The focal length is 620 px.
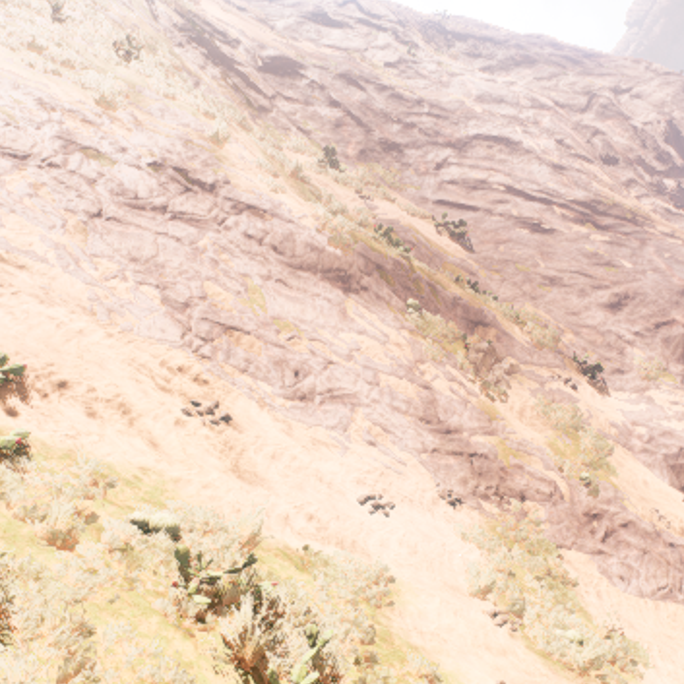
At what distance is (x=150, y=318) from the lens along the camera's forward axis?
10.0m

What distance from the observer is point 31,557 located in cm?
465

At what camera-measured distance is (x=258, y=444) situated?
8777mm

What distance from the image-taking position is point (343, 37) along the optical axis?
108 feet

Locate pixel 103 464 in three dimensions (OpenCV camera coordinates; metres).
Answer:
(-2.50, 1.33, 6.59)

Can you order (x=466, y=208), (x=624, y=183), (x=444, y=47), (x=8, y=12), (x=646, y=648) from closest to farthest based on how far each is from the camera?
1. (x=646, y=648)
2. (x=8, y=12)
3. (x=466, y=208)
4. (x=624, y=183)
5. (x=444, y=47)

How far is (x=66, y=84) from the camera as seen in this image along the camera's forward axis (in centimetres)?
1387

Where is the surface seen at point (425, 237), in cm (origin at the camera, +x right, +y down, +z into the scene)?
(245, -283, 1847)

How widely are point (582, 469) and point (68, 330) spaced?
939 cm

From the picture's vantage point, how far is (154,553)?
211 inches

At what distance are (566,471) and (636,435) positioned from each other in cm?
394

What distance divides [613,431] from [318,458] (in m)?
8.29

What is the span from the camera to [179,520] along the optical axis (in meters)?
6.06

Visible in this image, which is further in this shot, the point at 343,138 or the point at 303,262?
the point at 343,138

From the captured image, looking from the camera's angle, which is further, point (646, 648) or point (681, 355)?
point (681, 355)

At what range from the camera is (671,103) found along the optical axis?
36.5m

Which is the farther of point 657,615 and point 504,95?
point 504,95

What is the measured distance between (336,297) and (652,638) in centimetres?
845

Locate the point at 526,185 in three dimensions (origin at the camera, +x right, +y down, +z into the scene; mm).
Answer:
(7210, -5833, 25035)

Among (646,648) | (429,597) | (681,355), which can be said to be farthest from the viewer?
(681,355)

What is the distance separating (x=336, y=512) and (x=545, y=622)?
3238mm

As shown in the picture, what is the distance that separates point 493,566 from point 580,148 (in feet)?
88.1

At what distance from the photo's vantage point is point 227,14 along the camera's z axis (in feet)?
91.8
